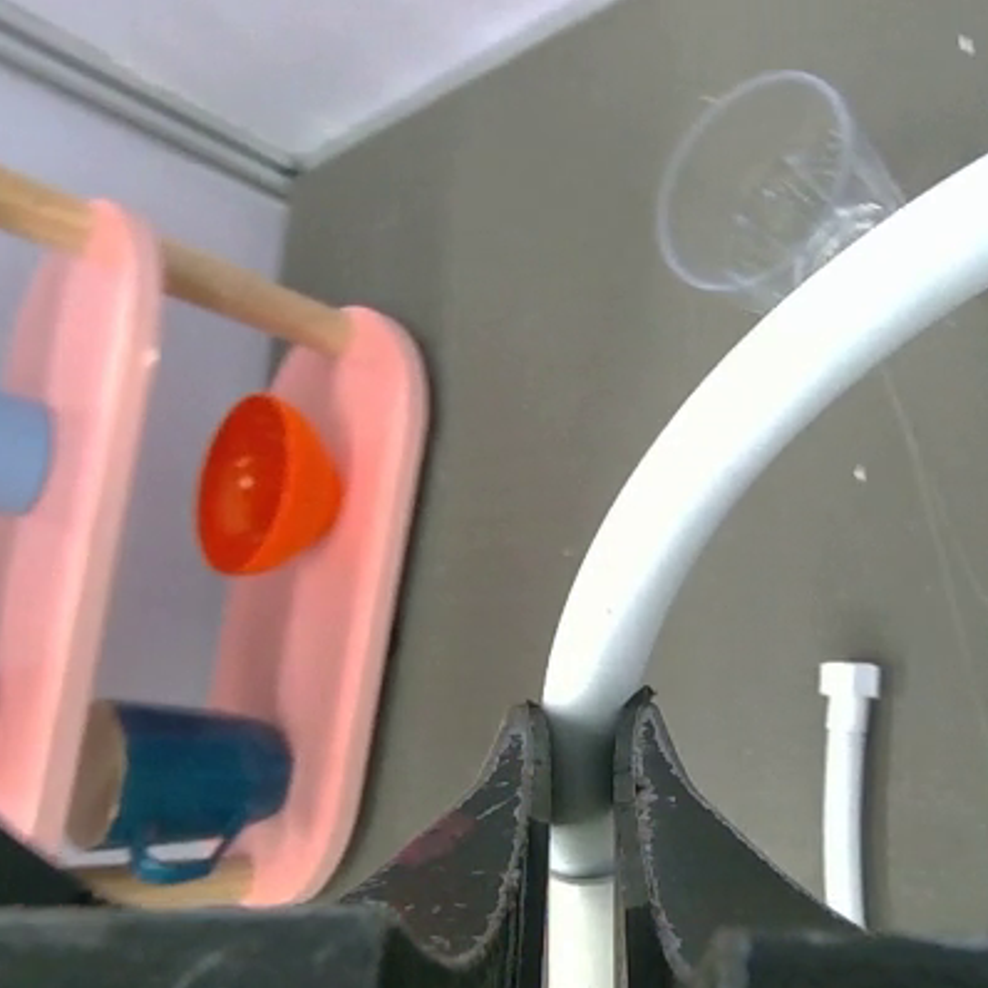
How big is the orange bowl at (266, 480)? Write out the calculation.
Actual span ≈ 10.5 cm
Edge pixels: (269, 395), (269, 569)
Apparent span = 569 − 395 = 174 px
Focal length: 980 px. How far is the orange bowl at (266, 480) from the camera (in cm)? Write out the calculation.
Depth = focal length × actual span / apparent span = 980 × 10.5 / 174 = 59.1 cm
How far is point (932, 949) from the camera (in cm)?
3.7
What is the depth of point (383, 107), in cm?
73.6
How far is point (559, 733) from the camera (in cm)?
14.0
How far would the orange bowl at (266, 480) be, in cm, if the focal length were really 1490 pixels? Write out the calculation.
Depth = focal length × actual span / apparent span = 1490 × 10.5 / 174 = 89.9 cm
